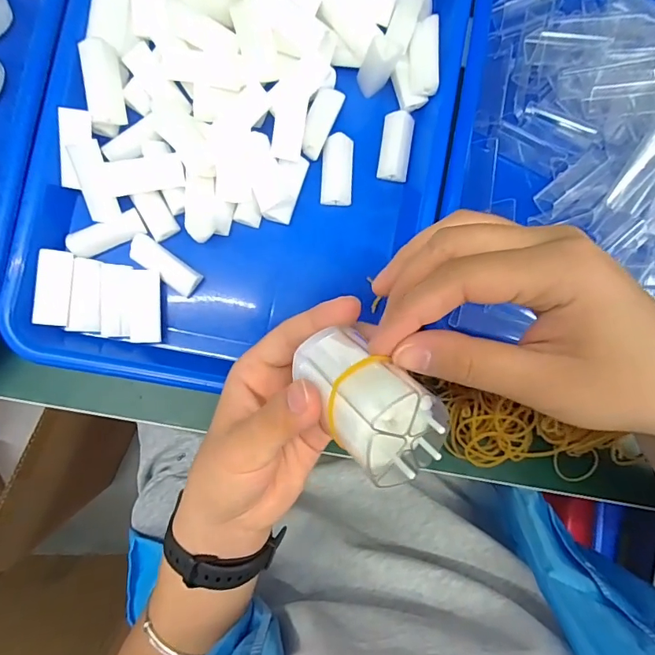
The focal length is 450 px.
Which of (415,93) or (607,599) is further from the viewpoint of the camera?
(415,93)

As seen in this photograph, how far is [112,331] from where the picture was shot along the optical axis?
27.9 centimetres

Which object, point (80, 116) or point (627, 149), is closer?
point (80, 116)

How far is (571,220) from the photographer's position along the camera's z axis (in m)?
0.319

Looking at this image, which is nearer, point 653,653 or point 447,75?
point 653,653

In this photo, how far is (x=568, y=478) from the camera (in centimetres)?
33.4

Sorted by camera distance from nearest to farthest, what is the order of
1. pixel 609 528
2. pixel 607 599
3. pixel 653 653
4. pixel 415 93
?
1. pixel 653 653
2. pixel 607 599
3. pixel 415 93
4. pixel 609 528

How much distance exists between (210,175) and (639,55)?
309 mm

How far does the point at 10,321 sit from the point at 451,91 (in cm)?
31.5

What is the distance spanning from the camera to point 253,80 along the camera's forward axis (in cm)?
27.6

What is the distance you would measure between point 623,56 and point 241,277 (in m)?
0.312

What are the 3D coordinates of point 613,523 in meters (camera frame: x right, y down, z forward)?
(0.385, 0.263, 0.605)

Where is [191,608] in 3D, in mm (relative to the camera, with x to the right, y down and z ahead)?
(-82, 171, 273)

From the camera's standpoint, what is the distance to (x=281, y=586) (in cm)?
35.2

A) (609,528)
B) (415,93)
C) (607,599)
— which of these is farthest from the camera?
(609,528)

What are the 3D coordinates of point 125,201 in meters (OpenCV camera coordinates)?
(-0.131, -0.082, 0.291)

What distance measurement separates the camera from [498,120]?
0.322m

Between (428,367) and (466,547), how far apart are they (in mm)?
221

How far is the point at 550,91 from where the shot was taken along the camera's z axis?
322mm

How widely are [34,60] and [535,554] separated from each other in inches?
17.06

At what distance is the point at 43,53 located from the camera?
27.1cm

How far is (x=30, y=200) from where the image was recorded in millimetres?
266

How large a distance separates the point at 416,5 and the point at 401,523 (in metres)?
0.374
